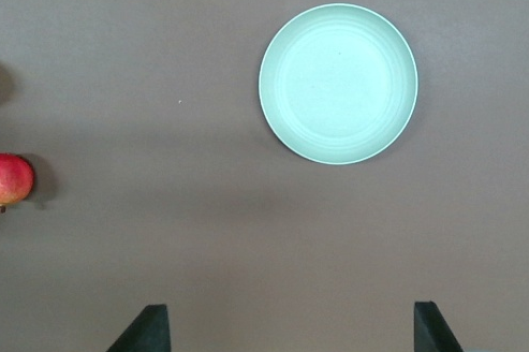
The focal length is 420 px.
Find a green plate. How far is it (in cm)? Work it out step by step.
Position in the image: (338, 84)
Edges: (338, 3), (338, 164)
Apparent size = 164 - 3 = 161 px
Physical size: about 22.8 cm
Depth = focal length * physical size / apparent size = 420 * 22.8 / 161 = 59.5 cm
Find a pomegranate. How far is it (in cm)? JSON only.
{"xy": [2, 181], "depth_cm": 59.1}
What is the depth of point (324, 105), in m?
0.609
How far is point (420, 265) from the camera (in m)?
0.647
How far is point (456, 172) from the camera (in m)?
0.621
